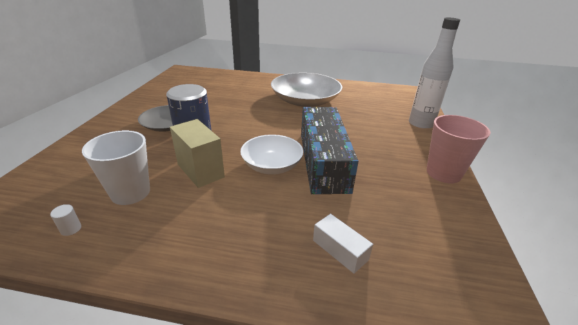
<question>What's the depth to the block near column 198, row 152?
(A) 4.6 inches
(B) 19.9 inches
(C) 2.2 inches
(D) 9.5 inches</question>
<answer>(B)</answer>
<question>I want to know how far the box near column 342, row 242 is from the camera.
(A) 3.9 inches
(B) 16.0 inches
(C) 32.6 inches
(D) 7.9 inches</question>
<answer>(B)</answer>
<question>If I drew a straight line from the block near column 198, row 152 to the bowl near column 306, row 89, how long would it be?
(A) 9.1 inches
(B) 4.5 inches
(C) 18.7 inches</question>
<answer>(C)</answer>
<question>Tell me the distance between the box near column 342, row 242 and the spot at column 461, row 143.
(A) 10.6 inches
(B) 1.9 inches
(C) 3.3 inches
(D) 5.9 inches</question>
<answer>(A)</answer>
